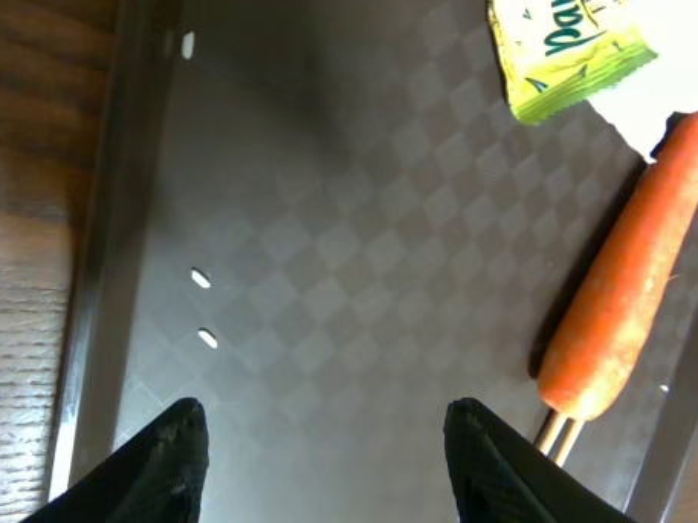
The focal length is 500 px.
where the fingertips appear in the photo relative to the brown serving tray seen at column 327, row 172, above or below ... below
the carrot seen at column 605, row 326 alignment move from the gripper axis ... right by 11 cm, then down by 4 cm
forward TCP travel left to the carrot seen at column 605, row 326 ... 9 cm
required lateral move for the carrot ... right
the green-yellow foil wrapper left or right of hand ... right
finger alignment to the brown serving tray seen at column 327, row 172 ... right by 0 cm, then up by 3 cm
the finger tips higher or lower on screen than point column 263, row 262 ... lower
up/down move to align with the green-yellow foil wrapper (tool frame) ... up by 6 cm
